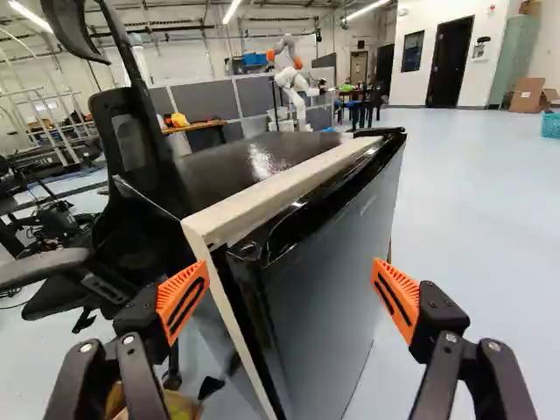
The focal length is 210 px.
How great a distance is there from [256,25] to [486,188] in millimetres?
6928

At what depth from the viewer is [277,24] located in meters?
5.864

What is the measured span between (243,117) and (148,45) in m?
4.273

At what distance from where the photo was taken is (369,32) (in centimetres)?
642.8

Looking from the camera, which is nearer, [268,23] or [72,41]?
[72,41]

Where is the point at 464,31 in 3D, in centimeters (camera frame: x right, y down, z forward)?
(424.7, -456.9, 480.7)

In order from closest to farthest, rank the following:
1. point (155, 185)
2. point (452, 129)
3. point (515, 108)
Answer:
point (155, 185) → point (452, 129) → point (515, 108)

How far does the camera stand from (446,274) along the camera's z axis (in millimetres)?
1073

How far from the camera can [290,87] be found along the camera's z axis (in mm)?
2429

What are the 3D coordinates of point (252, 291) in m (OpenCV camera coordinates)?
(-0.032, 0.064, 0.184)

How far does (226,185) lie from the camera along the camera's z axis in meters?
0.279

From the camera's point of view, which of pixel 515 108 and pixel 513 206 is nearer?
pixel 513 206

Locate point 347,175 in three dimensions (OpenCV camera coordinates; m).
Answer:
(0.082, -0.061, 0.291)

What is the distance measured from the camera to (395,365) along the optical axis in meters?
0.756

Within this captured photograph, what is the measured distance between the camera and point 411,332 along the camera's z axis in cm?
12.2

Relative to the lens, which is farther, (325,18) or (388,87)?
(388,87)

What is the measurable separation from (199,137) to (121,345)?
3.140m

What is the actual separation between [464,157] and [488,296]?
2.254 meters

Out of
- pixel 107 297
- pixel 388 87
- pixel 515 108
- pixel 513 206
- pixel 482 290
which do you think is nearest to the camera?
pixel 107 297

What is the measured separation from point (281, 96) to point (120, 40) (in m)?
2.660

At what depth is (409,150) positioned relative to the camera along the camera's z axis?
9.574ft

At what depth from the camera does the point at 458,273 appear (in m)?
1.068

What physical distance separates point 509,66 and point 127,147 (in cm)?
730.9
